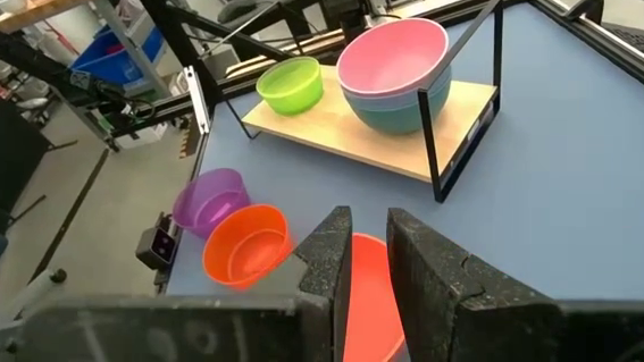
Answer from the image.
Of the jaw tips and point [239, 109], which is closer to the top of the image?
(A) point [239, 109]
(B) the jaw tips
A
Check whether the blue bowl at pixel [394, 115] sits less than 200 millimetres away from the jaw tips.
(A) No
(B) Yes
A
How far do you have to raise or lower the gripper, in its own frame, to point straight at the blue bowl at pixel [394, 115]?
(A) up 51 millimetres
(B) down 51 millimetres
B
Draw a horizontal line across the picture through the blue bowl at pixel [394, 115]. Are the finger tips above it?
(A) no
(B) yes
A
